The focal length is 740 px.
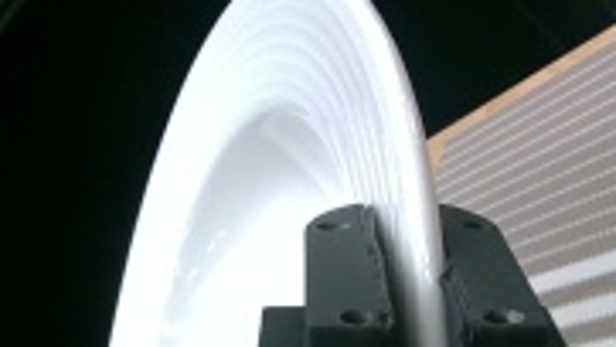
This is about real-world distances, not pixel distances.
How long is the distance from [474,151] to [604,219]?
156 millimetres

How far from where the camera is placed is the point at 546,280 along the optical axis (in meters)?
0.356

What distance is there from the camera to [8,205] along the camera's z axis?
1.214m

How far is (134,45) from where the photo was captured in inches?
56.37

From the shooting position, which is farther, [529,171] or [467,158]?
[467,158]

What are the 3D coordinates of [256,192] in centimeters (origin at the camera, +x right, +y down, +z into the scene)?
(-1.4, 0.5, 20.8)

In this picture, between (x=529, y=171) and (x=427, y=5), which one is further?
(x=427, y=5)

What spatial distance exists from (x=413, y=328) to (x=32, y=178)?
1.255 meters

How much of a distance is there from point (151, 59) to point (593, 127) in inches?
45.45

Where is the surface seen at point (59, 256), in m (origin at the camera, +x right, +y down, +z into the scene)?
(-0.410, 0.140, 1.235)

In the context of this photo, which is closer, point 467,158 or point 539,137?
point 539,137

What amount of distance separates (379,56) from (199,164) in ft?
0.400

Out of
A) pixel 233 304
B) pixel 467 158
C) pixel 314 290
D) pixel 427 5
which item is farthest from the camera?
pixel 427 5

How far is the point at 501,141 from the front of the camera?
0.470 metres

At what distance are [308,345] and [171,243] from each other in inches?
6.27

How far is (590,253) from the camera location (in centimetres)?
34.0

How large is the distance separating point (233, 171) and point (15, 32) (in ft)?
4.010

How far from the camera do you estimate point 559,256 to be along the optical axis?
0.358m

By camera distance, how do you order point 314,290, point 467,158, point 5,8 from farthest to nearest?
point 5,8
point 467,158
point 314,290

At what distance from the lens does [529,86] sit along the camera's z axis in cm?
48.1

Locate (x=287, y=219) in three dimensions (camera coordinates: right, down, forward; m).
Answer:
(-0.005, 0.013, 0.198)

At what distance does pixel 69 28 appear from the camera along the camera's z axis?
1.373 meters

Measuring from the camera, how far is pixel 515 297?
7.9cm
